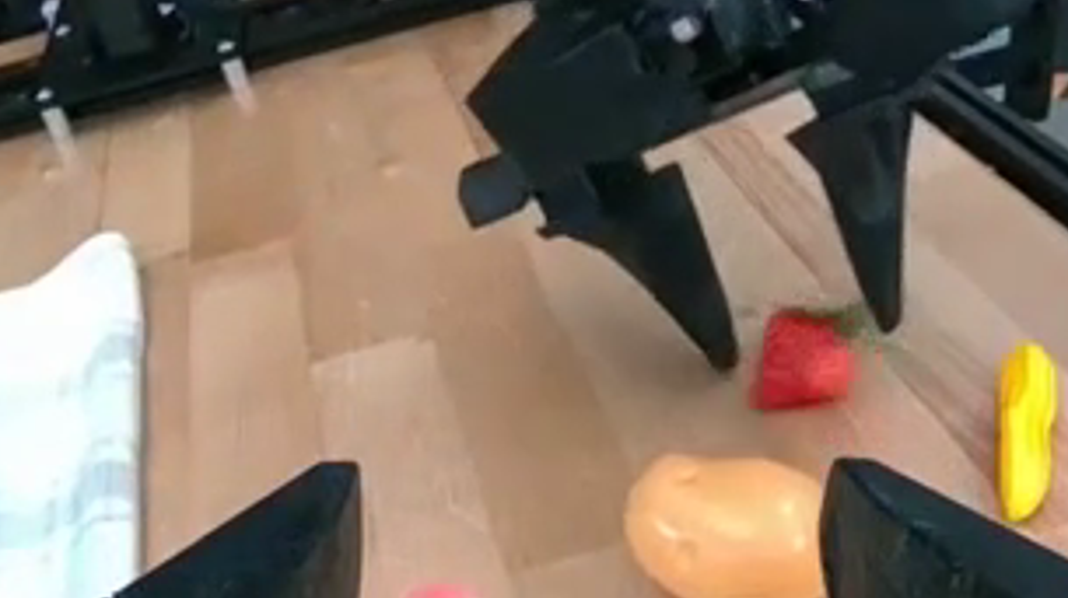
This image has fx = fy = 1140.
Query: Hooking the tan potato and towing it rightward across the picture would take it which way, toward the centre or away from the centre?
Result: away from the centre
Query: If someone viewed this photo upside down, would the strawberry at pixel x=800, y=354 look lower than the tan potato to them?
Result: yes
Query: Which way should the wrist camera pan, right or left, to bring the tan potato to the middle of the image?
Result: right
